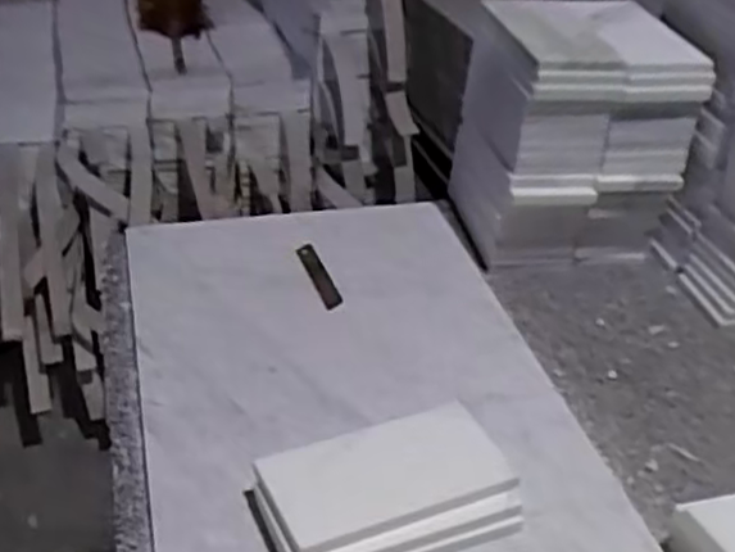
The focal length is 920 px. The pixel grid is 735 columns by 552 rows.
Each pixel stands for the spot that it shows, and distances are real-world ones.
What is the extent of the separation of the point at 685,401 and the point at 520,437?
13.8 cm

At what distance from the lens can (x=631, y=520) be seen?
1.968ft

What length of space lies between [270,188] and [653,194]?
122.2 centimetres

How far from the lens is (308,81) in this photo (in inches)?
76.01

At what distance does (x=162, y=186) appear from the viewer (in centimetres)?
183.7

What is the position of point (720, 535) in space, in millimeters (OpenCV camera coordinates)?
(205, 152, 546)

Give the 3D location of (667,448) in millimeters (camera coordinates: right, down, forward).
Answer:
(213, 123, 664)

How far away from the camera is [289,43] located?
1.985m

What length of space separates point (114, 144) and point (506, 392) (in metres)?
1.404

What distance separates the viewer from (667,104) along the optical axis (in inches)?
31.62

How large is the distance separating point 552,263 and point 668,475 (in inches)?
9.99

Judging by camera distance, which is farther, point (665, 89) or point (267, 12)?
point (267, 12)

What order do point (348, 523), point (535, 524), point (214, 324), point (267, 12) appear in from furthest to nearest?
point (267, 12) > point (214, 324) > point (535, 524) > point (348, 523)

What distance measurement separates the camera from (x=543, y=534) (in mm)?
587

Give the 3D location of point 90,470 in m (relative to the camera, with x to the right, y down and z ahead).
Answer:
(-0.538, 0.378, 1.752)

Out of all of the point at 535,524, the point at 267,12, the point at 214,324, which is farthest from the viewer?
the point at 267,12

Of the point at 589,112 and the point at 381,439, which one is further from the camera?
the point at 589,112

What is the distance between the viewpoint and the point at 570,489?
61.9cm

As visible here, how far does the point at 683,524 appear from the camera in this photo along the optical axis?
560mm

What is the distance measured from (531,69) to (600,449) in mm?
315

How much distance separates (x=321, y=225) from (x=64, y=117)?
1.182 m

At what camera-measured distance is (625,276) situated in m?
0.864

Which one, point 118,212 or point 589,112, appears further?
point 118,212
